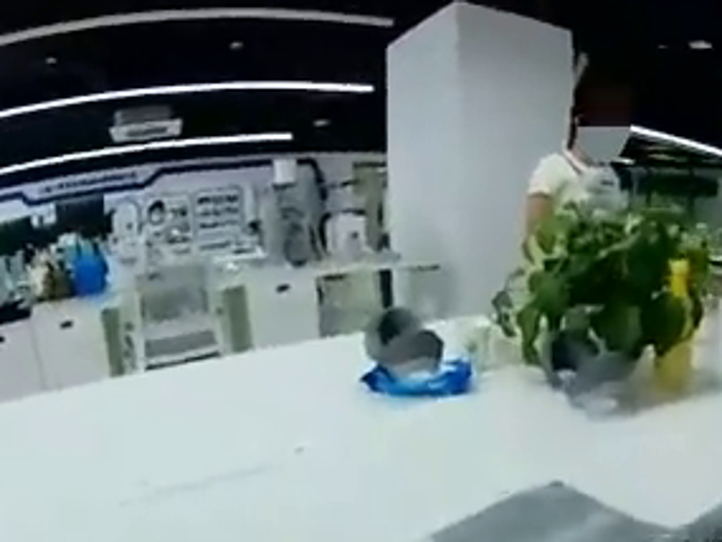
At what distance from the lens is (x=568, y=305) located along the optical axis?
79.5 cm

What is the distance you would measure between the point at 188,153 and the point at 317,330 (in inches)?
177.77

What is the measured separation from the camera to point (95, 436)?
0.739m

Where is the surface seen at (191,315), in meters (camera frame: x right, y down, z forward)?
(-0.934, 0.205, 2.831)

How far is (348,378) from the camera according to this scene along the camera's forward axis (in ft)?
3.104

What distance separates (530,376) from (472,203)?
9.244 feet

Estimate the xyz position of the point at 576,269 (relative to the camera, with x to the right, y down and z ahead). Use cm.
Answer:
(33.2, -0.9, 79.1)

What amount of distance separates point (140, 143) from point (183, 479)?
661.5 centimetres

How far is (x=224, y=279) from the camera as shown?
3.064 metres

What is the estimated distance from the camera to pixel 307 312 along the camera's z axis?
10.071 ft

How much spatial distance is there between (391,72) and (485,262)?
1956 mm

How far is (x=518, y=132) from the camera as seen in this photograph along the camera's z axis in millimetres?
3676

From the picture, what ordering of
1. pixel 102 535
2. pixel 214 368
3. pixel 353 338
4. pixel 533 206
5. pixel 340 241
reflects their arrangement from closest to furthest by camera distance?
pixel 102 535
pixel 214 368
pixel 353 338
pixel 533 206
pixel 340 241

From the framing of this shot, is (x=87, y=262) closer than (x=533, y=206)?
No

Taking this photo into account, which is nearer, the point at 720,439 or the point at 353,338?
the point at 720,439

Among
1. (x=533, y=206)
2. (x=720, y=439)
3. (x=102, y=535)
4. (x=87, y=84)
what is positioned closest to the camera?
(x=102, y=535)

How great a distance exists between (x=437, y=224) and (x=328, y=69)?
2.517 metres

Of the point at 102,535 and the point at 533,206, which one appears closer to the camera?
the point at 102,535

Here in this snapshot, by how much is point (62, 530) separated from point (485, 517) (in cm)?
44.9

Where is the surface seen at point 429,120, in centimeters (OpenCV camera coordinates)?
(45.8, -112.6, 386.4)

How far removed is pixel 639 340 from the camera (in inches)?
28.15

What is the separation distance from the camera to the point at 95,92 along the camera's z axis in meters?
4.951

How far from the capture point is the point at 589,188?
5.724 ft
